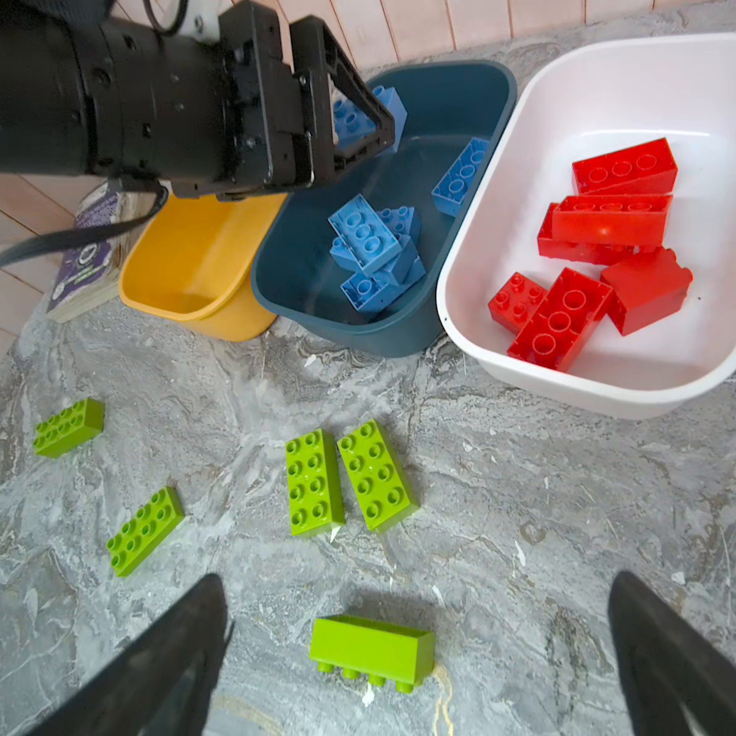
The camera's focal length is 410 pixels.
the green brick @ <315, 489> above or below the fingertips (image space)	Above.
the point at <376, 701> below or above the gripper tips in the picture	Below.
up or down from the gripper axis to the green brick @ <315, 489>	Down.
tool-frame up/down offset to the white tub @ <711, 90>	11.6 centimetres up.
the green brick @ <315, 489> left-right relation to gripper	Left.
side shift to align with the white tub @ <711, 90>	20.8 centimetres right.
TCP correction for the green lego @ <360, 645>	2.8 centimetres left, 14.0 centimetres down.
